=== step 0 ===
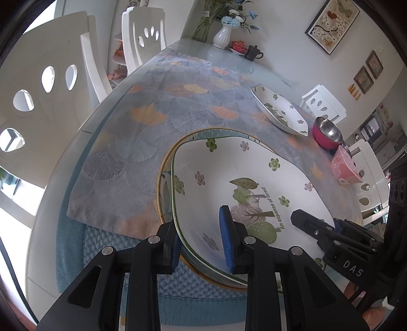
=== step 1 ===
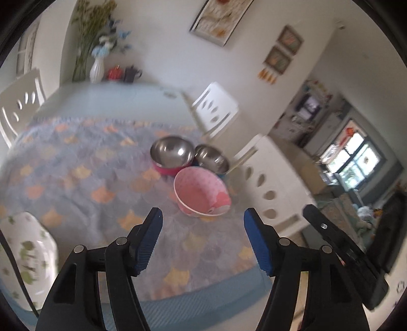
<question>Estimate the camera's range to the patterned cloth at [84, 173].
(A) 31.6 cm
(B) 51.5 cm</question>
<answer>A</answer>
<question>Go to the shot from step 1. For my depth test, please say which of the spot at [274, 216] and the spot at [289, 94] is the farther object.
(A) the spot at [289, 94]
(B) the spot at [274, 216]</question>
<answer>A</answer>
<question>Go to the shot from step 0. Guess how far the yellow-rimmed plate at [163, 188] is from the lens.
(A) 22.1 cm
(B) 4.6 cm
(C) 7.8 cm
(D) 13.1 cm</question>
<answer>D</answer>
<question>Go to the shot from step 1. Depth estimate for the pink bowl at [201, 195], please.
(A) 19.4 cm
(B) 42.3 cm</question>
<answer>B</answer>
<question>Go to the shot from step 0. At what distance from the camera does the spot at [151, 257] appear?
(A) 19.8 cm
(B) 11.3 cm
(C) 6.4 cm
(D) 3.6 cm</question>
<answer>C</answer>
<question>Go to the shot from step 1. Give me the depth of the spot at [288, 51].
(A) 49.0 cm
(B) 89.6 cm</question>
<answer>B</answer>
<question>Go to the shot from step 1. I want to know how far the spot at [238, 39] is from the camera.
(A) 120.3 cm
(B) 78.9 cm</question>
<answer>B</answer>
